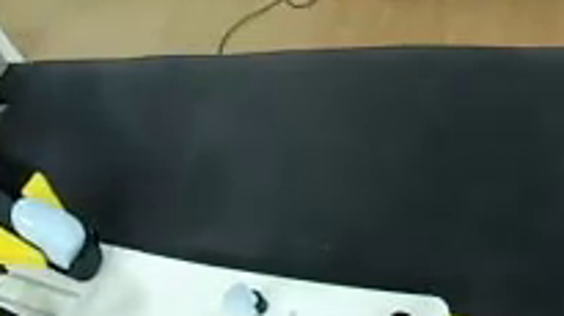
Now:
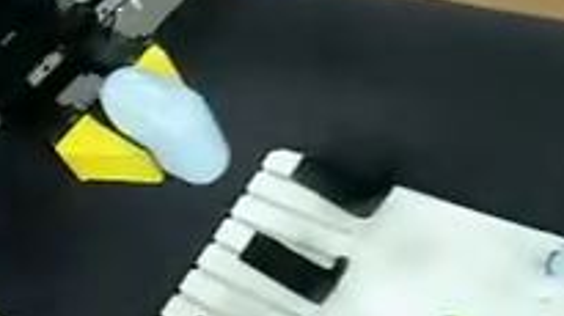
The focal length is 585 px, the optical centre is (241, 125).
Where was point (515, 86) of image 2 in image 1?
[240, 126]
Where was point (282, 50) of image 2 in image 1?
[48, 134]
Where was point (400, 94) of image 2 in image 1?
[135, 157]
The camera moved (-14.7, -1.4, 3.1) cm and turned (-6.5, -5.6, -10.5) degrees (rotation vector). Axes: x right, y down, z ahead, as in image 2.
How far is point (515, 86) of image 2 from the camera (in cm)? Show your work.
In image 1: (240, 126)
Lens distortion: too large to triangulate
Depth by eye ~ 37.3 cm
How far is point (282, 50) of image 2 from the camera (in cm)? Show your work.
In image 1: (48, 134)
Lens distortion: too large to triangulate
Depth by eye ~ 47.2 cm
